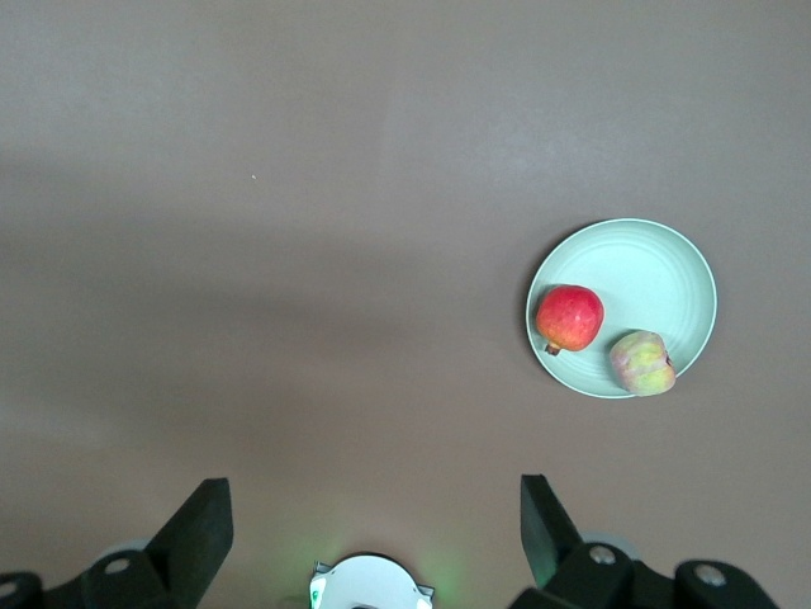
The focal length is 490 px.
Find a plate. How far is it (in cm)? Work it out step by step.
Location: (651, 279)
Opposite edges: (533, 346), (708, 267)
Size in pixels = √((708 - 533)² + (346 - 267)²) = 192 px
Actual size ≈ 22.4 cm
Depth = focal length × actual size / size in pixels = 490 × 22.4 / 192 = 57.2 cm
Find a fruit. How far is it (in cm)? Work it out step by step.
Location: (570, 311)
Opposite edges: (536, 320), (602, 320)
Size in pixels = 602 - 536 = 66 px
Actual size ≈ 7.2 cm
Depth = focal length × actual size / size in pixels = 490 × 7.2 / 66 = 53.5 cm
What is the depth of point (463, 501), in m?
0.694
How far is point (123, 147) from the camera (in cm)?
62.0
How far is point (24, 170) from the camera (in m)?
0.638
